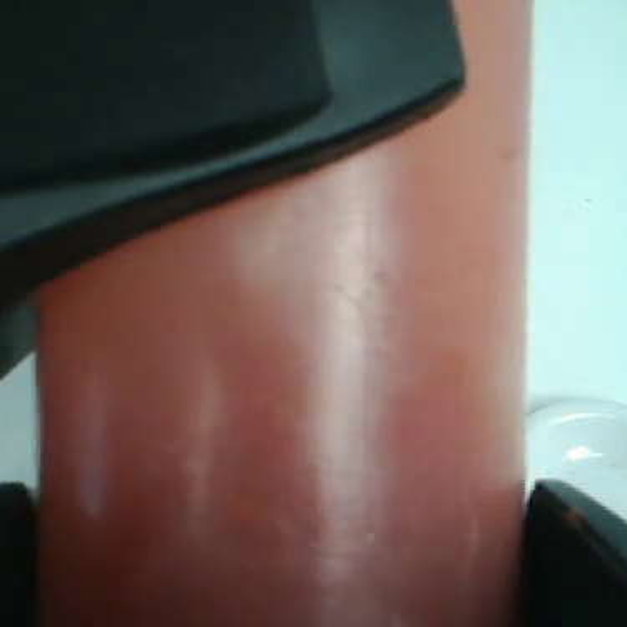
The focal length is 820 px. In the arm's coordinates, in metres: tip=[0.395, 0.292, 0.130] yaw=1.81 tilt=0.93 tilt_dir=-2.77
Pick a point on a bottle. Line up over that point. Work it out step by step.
Bottle: at (285, 485)
Spot straight below the gripper: (277, 583)
Error right in the image ≈ 0.007 m
Error up in the image ≈ -0.004 m
Image right, in the arm's axes = (cos(yaw), sin(yaw)) = (cos(1.81), sin(1.81)) = (-0.237, 0.972)
Image up, in the arm's axes = (-sin(yaw), cos(yaw)) = (-0.972, -0.237)
Move = error right · image right + error up · image up = 0.007 · (-0.237, 0.972) + (-0.004) · (-0.972, -0.237) = (0.002, 0.008) m
Goal = tip + move = (0.395, 0.292) + (0.002, 0.008) = (0.397, 0.300) m
Distance to move = √(0.002² + 0.008²) = 0.008 m
Lined up before the move (within 0.02 m)? 0.008 < 0.02, so yes
